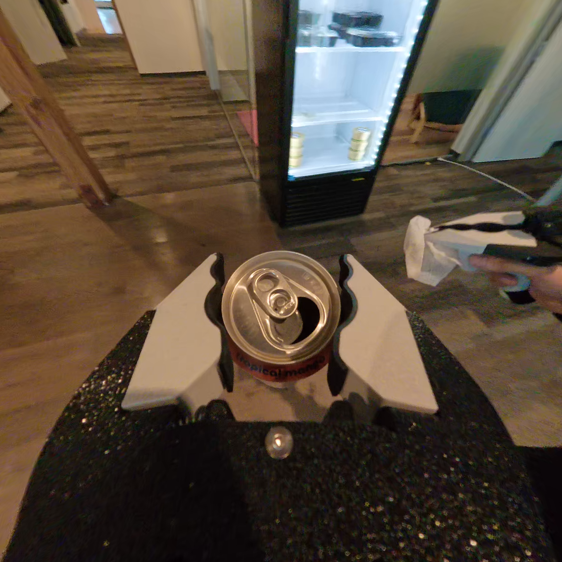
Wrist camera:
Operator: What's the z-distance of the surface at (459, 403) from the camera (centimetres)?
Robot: 6.1 cm from the camera.
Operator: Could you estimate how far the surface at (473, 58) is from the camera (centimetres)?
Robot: 212.5 cm from the camera.
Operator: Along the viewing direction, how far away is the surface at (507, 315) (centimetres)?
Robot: Around 147.7 cm.
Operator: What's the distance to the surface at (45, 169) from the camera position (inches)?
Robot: Looks like 95.0 in.
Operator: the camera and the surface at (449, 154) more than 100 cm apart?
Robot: Yes
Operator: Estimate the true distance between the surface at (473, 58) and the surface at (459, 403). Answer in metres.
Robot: It's about 3.356 m.
